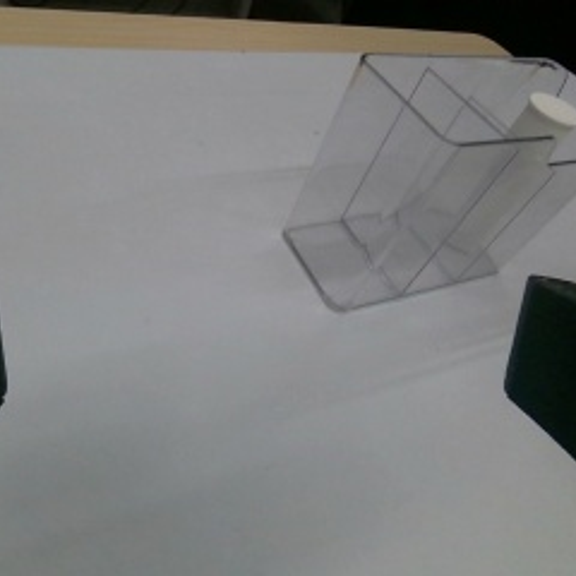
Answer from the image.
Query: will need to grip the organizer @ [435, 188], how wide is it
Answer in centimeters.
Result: Approx. 16.1 centimeters
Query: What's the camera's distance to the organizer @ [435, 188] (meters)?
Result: Approx. 0.198 meters
